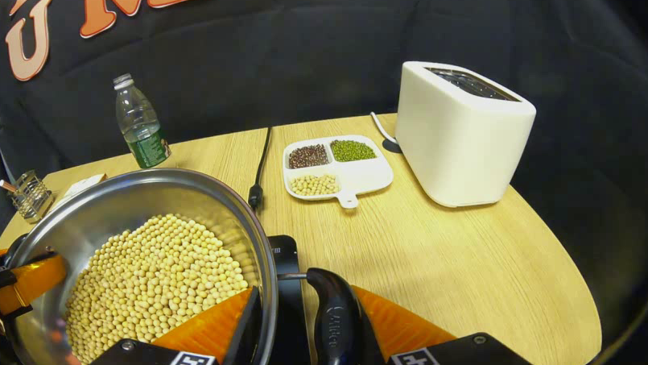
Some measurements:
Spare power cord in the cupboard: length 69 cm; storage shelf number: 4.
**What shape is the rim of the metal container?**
The rim of the metal container is round.

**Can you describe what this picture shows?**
A metal pan full of pale yellow beans is in front of a wooden table that holds a divided white dish of beans and seeds, a plastic bottle and a white appliance.

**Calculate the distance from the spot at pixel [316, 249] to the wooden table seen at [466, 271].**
16.4 centimeters

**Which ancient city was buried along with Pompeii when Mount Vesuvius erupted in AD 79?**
Herculaneum was also buried by the eruption of Mount Vesuvius in AD 79.

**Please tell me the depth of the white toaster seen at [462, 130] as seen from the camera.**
22.5 centimeters

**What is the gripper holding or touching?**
The black handle of a metal pan.

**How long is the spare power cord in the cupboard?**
The spare power cord is 69 cm long.

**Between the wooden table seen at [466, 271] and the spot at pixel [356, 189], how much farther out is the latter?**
10.5 centimeters

